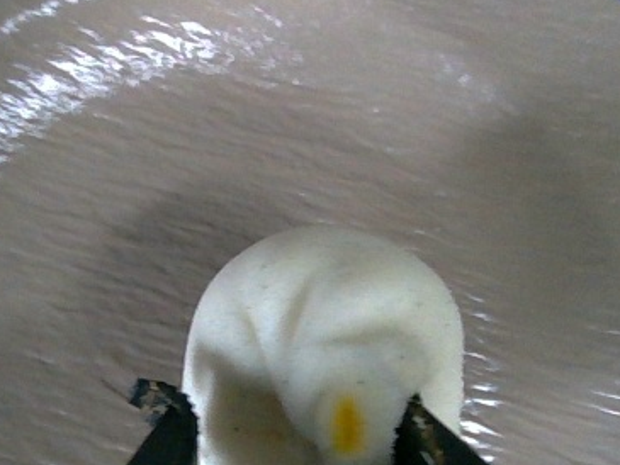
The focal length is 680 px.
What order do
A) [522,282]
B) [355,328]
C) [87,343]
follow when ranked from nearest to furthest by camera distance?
[355,328]
[87,343]
[522,282]

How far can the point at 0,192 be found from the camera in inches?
4.90

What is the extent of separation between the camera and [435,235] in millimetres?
146

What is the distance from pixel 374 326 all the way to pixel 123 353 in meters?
0.059

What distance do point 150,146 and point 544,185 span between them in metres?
0.081

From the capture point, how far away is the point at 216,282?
0.099 metres

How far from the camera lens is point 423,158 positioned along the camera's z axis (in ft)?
0.484

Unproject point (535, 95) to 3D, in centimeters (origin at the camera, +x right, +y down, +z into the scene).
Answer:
(4.5, -2.7, 14.5)

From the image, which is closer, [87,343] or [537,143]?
[87,343]

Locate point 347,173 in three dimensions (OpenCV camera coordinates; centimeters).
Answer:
(0.7, -1.2, 14.5)

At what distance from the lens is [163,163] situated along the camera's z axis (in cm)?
13.6

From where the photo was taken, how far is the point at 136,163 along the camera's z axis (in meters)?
0.135

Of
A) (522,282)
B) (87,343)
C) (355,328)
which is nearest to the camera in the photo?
(355,328)

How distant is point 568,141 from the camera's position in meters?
0.145

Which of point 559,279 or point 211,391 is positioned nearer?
point 211,391

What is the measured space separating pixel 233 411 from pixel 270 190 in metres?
0.061

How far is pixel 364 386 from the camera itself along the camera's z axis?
8.6 cm

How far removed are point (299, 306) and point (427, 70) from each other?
7.5 cm

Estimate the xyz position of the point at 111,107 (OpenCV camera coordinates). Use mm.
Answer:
(-40, -25, 134)

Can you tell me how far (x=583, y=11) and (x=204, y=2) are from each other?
0.073 meters

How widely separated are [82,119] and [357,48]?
0.058 metres

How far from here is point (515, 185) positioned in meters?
0.148
